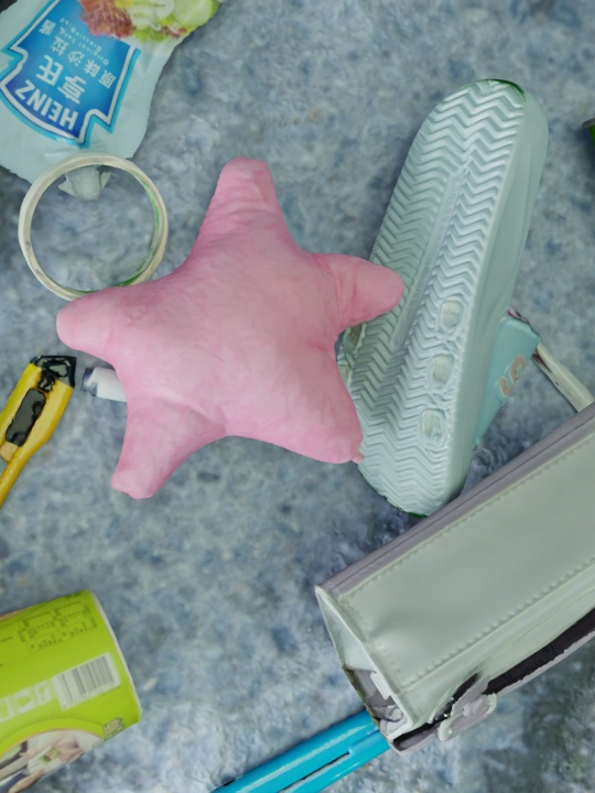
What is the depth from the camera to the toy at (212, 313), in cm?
56.1
